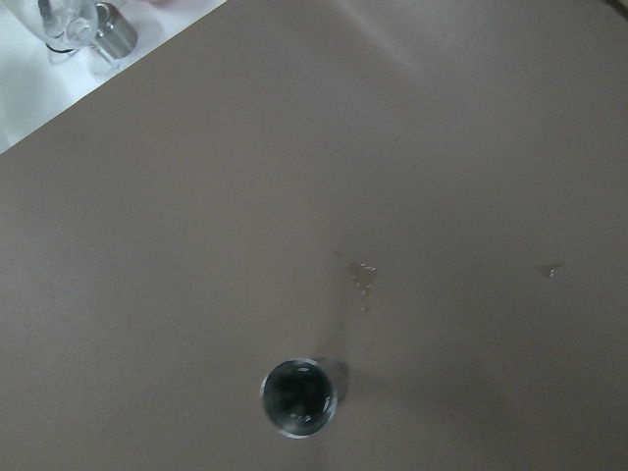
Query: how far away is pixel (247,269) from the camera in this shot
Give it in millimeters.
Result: Roughly 430 millimeters.
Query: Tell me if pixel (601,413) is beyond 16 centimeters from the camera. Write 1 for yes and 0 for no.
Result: 1
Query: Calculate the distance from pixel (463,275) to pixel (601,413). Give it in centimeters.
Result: They're about 14.6 centimeters apart.
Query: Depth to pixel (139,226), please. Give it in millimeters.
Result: 461 millimeters from the camera.
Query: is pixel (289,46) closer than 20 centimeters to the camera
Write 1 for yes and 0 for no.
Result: 0
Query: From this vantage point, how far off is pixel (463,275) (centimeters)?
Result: It's 39.3 centimeters away.
